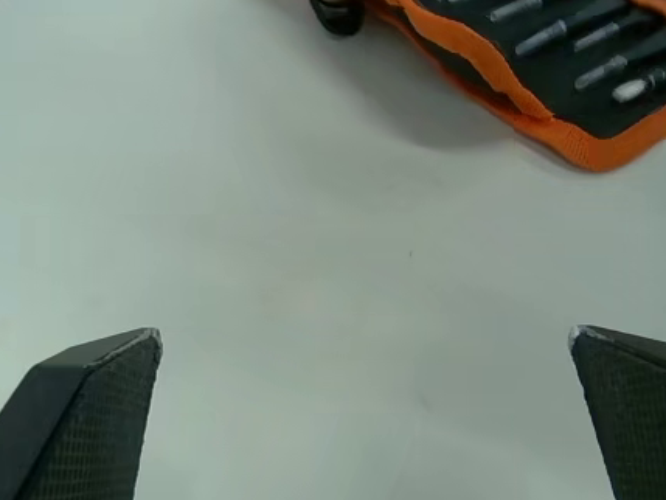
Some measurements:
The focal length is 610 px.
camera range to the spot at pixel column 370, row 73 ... 0.229 m
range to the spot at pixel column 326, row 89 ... 0.223 m
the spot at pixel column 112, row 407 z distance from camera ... 0.078 m
